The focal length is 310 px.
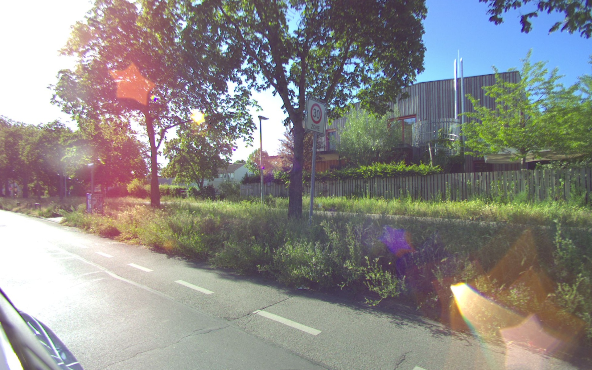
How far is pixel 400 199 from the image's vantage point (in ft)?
52.9

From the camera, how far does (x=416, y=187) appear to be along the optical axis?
15.6m

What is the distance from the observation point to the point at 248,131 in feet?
52.0

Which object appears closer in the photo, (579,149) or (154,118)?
(579,149)

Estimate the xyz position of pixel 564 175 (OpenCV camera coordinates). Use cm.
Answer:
(1057, -32, 1192)

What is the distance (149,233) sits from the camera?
28.4 feet

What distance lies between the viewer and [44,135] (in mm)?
25729

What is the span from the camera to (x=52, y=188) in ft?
205

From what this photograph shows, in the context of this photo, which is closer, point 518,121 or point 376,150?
point 518,121

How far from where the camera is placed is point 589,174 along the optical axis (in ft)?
37.7

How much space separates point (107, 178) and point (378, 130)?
44.0 m

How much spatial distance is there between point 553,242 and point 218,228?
7.55 m

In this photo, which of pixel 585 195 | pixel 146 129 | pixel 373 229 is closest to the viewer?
pixel 373 229

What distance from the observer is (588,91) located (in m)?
13.7

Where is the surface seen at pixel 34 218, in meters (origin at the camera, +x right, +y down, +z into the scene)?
(-15.62, 2.01, 18.69)

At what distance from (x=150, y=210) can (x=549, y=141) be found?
16.7 metres

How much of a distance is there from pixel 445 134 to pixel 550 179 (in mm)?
9112

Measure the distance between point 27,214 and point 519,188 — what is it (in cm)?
2860

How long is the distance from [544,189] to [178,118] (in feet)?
53.1

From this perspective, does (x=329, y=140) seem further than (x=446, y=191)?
Yes

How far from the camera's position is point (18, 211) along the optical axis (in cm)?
2373

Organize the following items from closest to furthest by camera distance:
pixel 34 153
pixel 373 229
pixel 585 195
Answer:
pixel 373 229, pixel 585 195, pixel 34 153

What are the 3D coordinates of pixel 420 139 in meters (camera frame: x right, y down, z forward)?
(9.17, -3.07, 21.83)
